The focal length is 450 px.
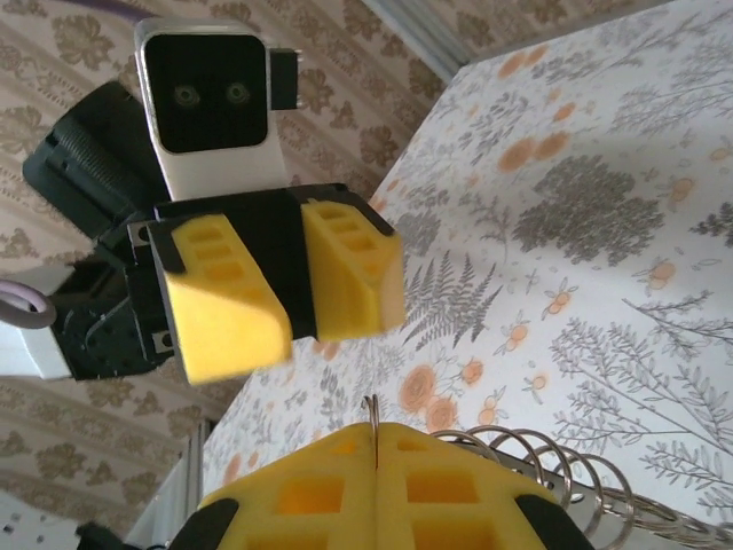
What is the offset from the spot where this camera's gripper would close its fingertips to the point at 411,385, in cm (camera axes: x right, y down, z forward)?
(3.4, 5.6, 27.8)

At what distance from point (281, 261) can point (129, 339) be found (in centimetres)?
12.5

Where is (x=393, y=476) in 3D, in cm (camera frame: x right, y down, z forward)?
(0.4, 3.1, 6.9)

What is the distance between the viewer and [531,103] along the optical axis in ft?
1.49

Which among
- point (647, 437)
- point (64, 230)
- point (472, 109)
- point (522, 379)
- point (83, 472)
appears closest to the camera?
point (647, 437)

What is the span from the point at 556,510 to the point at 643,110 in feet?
1.17

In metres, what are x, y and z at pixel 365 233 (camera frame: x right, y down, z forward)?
(-0.001, -0.015, 0.157)

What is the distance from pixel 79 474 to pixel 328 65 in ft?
2.52

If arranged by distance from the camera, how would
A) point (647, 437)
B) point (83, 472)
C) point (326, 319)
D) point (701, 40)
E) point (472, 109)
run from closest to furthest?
point (326, 319)
point (647, 437)
point (701, 40)
point (472, 109)
point (83, 472)

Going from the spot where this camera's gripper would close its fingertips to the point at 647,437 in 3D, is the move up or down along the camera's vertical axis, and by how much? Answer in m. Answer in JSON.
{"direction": "down", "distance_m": 0.042}

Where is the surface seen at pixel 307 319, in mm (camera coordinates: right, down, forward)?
(-27, 19, 196)

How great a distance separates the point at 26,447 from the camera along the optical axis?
0.68m

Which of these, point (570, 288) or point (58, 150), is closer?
point (58, 150)

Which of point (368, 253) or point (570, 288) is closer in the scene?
point (368, 253)

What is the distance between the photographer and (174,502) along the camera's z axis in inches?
25.99

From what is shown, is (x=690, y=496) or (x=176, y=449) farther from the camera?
(x=176, y=449)

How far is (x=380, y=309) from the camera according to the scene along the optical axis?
13.1 centimetres

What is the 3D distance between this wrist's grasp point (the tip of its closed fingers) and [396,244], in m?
0.08

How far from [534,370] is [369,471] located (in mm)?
238

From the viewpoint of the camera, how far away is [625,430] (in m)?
0.22

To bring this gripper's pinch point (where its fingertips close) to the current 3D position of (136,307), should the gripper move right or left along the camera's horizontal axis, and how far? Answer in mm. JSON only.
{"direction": "left", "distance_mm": 92}

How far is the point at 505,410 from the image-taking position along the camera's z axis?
28.3cm

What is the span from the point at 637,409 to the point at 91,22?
28.65 inches

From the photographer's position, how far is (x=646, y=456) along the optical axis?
8.14 inches

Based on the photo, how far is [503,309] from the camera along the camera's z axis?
1.094ft

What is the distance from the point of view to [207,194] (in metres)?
0.18
